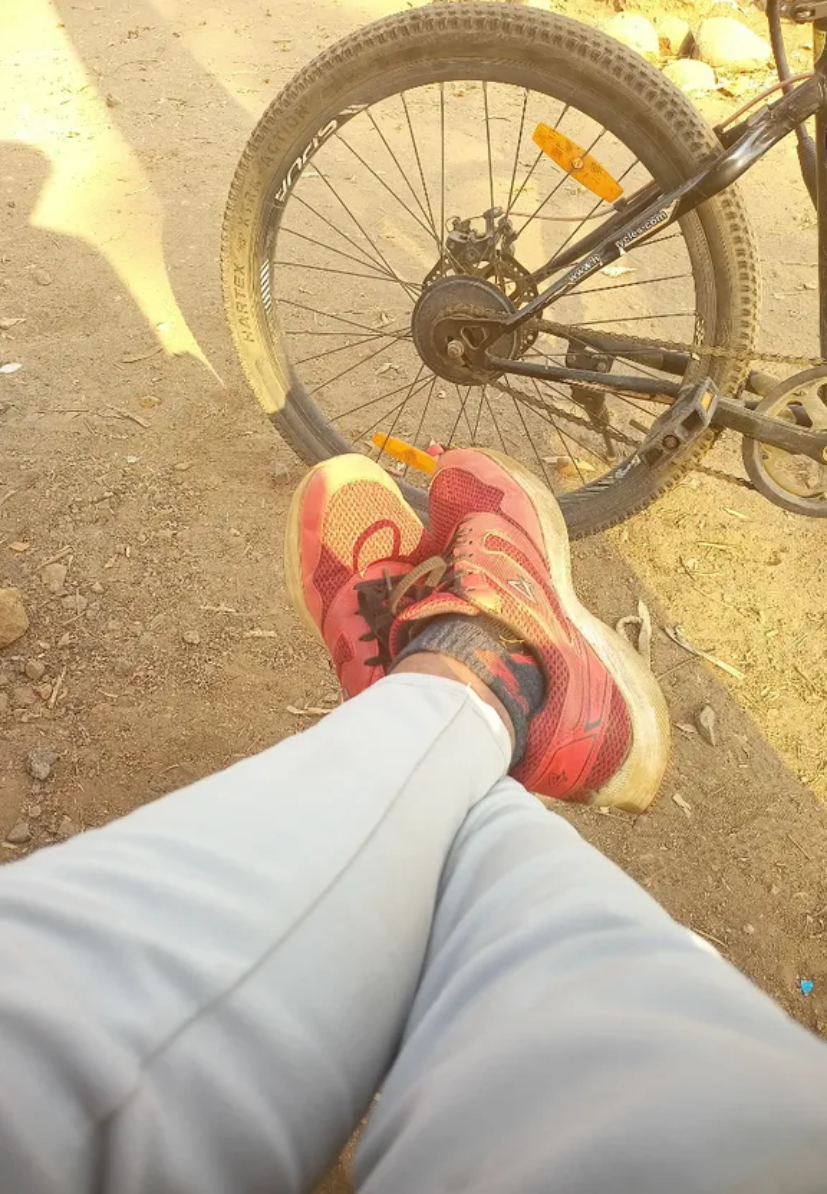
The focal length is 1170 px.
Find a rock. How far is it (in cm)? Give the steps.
Position in the image: (731, 45)
Edge pixels: (698, 33), (768, 59)
Apparent size = sqrt((768 - 698)^2 + (59 - 33)^2) = 75 px
Physical size: about 13.1 cm
Distance = focal length * physical size / apparent size = 1170 * 13.1 / 75 = 204.4 cm
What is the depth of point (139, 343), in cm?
145.1
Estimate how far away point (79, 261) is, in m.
1.567
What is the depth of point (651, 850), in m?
1.027
